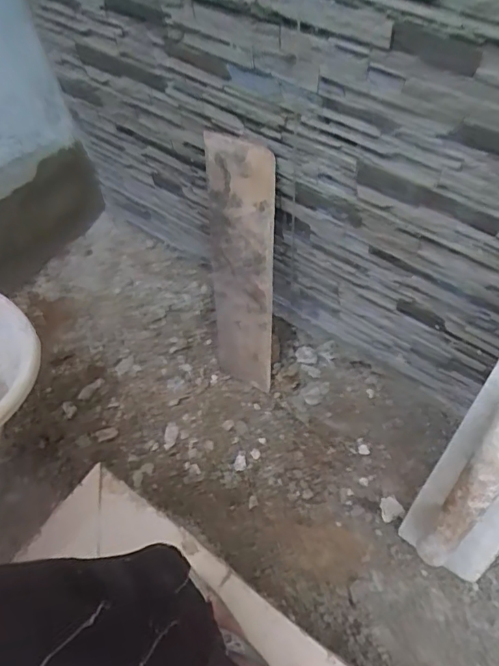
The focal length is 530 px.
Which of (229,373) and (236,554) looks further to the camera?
(229,373)

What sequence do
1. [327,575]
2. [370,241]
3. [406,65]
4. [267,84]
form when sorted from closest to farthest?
1. [406,65]
2. [267,84]
3. [370,241]
4. [327,575]

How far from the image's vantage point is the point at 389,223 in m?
0.554

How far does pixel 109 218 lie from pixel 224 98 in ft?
1.362

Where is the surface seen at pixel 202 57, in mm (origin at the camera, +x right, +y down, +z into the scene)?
(-49, -291, 559)

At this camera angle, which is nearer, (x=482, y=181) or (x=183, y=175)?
(x=482, y=181)

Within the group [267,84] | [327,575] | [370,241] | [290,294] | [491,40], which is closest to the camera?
[491,40]

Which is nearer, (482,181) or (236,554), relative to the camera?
(482,181)

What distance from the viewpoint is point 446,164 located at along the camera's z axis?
18.48 inches

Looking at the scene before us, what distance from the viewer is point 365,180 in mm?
535

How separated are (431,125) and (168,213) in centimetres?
46.6

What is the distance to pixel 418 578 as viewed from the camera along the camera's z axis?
26.48 inches

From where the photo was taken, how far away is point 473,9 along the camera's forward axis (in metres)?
0.375

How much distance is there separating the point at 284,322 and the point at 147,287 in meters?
0.237

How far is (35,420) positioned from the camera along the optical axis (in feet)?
2.665

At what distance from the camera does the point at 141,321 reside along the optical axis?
869 mm

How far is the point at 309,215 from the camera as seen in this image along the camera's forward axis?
627 mm

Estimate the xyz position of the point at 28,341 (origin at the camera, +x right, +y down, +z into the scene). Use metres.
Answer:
(-0.236, 0.009, 0.565)

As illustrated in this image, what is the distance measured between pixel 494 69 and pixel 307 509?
56.6cm

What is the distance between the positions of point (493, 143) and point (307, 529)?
1.720ft

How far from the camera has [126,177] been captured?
2.738ft

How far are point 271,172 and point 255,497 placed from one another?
1.437 feet

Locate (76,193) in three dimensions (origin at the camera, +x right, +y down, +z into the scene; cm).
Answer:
(-29.1, -23.6, 89.2)
